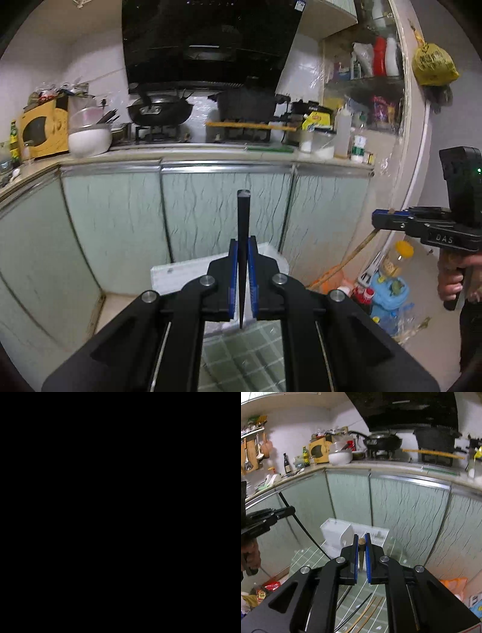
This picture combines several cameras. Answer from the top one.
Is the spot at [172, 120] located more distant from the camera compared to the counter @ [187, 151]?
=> yes
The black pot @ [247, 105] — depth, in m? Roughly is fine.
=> Along the camera's viewing axis, the black pot @ [247, 105] is 0.73 meters out.
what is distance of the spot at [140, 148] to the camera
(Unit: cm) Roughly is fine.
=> The spot at [140, 148] appears at a camera distance of 56 centimeters.
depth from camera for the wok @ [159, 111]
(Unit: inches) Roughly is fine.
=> The wok @ [159, 111] sits 25 inches from the camera.
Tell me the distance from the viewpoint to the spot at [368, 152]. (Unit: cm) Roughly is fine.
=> Measured from the camera, the spot at [368, 152] is 70 centimeters away.
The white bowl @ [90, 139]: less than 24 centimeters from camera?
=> no
